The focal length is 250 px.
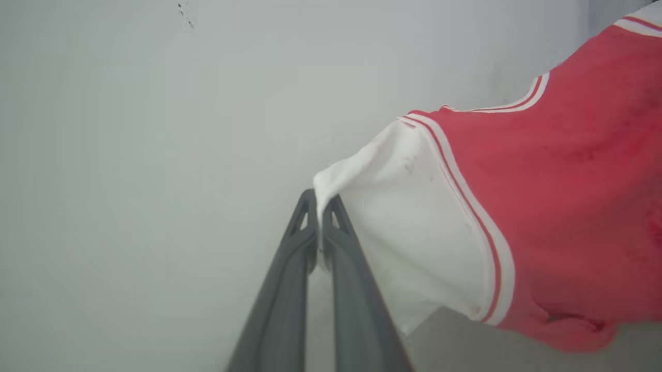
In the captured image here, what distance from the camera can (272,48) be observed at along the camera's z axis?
1.301ft

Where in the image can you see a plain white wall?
(155, 155)
